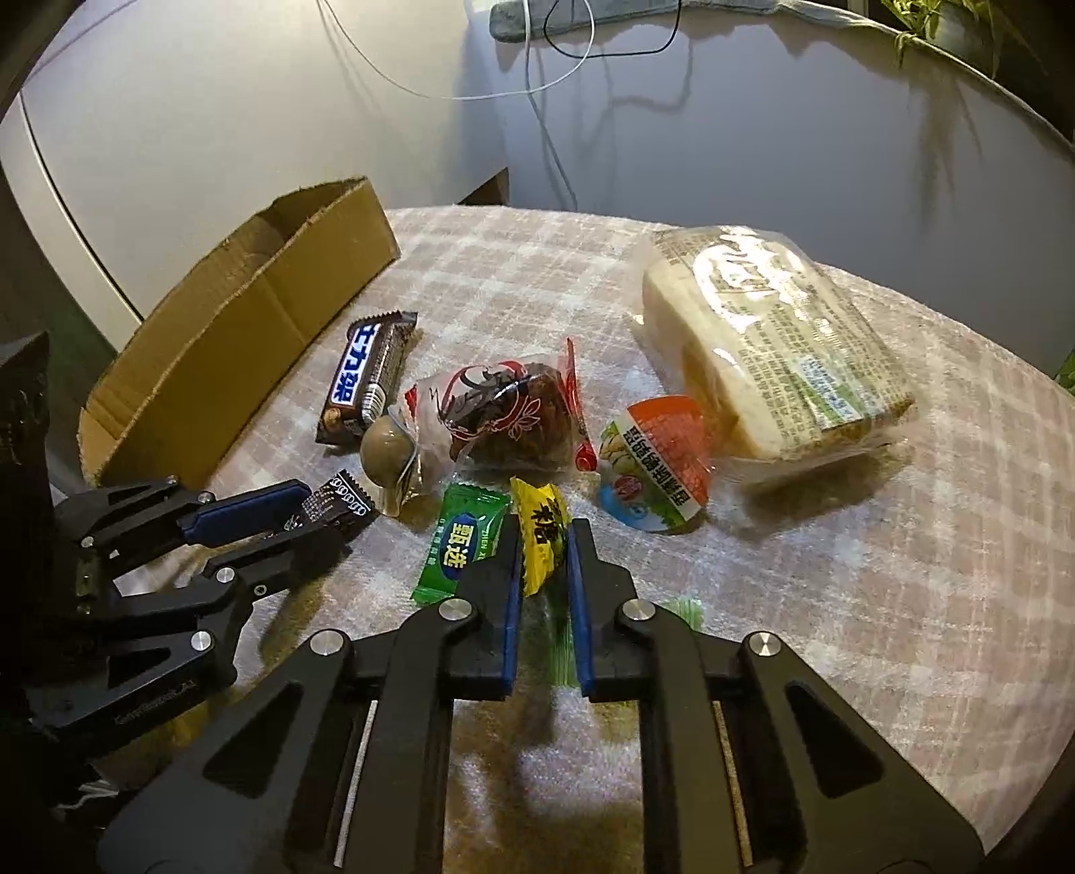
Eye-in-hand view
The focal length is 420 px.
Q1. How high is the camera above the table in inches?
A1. The camera is at 5.1 inches.

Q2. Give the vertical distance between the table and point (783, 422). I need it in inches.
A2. Its height is 1.2 inches.

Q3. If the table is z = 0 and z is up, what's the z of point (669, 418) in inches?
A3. It's 0.9 inches up.

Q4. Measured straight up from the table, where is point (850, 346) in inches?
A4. Its height is 1.3 inches.

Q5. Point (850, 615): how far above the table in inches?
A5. Its height is 0.0 inches.

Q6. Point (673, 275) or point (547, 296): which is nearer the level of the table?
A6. It's point (547, 296).

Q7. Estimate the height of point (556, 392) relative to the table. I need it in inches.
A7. Its height is 1.0 inches.

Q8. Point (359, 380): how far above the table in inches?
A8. It's 0.7 inches up.

